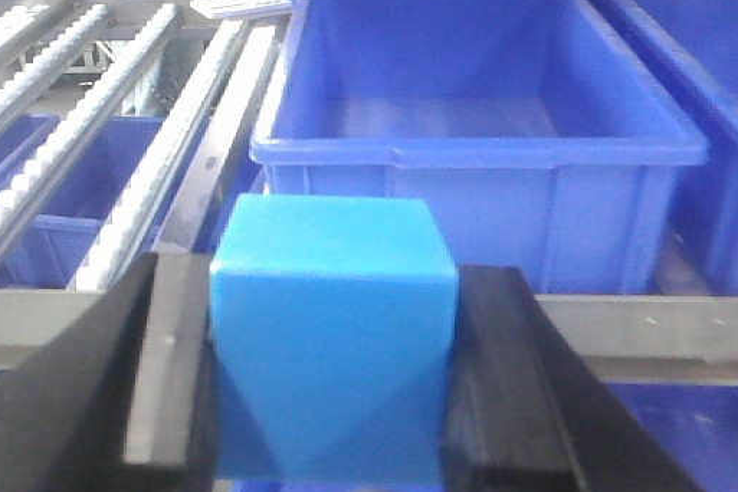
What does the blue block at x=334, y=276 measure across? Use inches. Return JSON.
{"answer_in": 1.3}
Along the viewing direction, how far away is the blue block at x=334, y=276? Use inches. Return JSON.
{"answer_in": 3.6}
